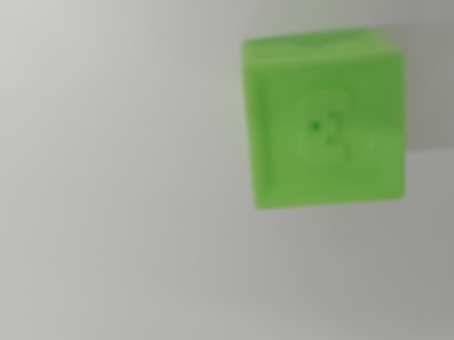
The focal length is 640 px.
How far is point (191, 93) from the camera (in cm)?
27.5
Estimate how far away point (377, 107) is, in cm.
22.5
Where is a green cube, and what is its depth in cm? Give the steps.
Position in the image: (323, 91)
Endpoints: (249, 122), (404, 112)
Apparent size = √((404 - 249)² + (122 - 112)²) = 155 px
Real size ≈ 5.4 cm
Distance = focal length × real size / apparent size = 640 × 5.4 / 155 = 22.3 cm
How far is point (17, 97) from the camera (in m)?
0.276
